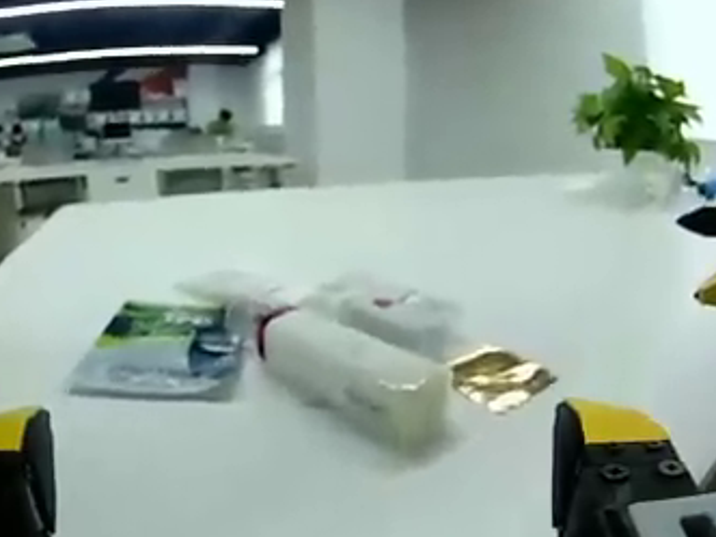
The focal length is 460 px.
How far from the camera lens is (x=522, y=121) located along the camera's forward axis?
2.977 meters

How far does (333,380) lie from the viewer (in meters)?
0.255

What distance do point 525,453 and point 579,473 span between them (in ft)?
0.520

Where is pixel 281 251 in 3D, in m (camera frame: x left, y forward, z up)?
(0.103, 0.612, 0.023)

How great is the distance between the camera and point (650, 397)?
0.830 feet

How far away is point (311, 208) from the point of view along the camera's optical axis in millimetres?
936

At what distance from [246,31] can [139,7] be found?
4.399 feet

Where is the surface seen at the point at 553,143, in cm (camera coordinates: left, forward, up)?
(-132.6, 278.4, 78.3)

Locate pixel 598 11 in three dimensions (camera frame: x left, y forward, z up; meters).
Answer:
(-1.540, 2.195, 1.472)

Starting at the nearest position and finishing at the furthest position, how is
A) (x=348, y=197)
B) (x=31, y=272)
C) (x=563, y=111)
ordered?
(x=31, y=272) < (x=348, y=197) < (x=563, y=111)

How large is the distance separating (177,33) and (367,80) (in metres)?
3.019

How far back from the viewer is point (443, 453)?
22.8 centimetres

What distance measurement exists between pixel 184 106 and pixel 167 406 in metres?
5.096

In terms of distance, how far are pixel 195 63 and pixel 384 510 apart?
5.334 meters

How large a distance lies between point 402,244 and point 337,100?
2.443 m

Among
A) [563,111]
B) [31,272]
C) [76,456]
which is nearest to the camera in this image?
[76,456]

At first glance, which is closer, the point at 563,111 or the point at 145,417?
the point at 145,417

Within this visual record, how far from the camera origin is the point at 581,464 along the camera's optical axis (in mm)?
82

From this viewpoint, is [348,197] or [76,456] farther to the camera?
[348,197]

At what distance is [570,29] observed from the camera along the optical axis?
242.2cm

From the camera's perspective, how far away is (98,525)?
157 millimetres

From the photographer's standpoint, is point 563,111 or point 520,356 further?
point 563,111

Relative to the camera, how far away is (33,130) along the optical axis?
3.940m
